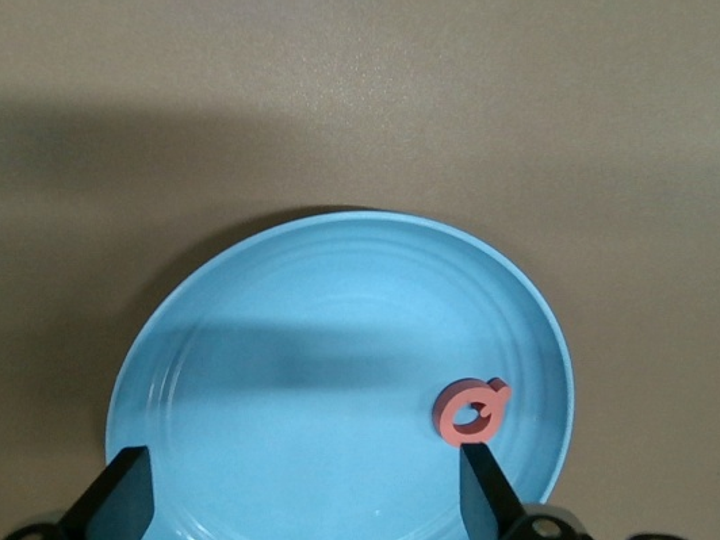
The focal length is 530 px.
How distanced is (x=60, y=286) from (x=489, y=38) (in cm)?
19.8

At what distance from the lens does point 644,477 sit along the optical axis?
0.293 metres

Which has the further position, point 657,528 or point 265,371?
point 657,528

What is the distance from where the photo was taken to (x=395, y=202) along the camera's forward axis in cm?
22.2

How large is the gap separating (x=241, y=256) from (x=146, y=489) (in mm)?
84

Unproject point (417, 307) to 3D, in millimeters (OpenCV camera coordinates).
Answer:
(25, 17, 232)

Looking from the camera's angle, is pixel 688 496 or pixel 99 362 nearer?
pixel 99 362

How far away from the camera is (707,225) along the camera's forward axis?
0.257 metres

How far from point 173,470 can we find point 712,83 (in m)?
0.292

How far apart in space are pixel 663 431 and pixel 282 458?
0.204m

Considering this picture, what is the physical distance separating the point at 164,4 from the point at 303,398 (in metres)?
0.167

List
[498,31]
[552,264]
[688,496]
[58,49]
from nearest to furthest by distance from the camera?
[58,49], [498,31], [552,264], [688,496]

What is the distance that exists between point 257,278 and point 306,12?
0.104 metres

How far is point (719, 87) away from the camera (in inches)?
9.37

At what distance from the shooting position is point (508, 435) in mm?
255

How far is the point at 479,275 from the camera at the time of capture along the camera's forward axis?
22.4cm

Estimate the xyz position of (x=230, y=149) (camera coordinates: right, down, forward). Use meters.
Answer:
(-0.051, -0.047, 0.202)

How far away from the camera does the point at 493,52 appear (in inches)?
8.38

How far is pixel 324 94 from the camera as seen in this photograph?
20.4 cm

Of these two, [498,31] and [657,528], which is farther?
[657,528]

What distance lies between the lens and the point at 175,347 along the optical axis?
206 mm

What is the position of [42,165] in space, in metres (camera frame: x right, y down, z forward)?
(-0.119, -0.039, 0.189)

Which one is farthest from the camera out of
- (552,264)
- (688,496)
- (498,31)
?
(688,496)
